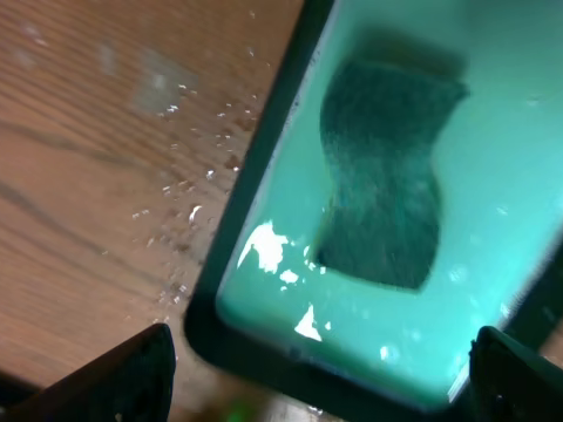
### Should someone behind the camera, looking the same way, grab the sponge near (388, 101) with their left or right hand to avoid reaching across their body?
right

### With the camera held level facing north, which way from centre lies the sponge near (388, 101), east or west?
east

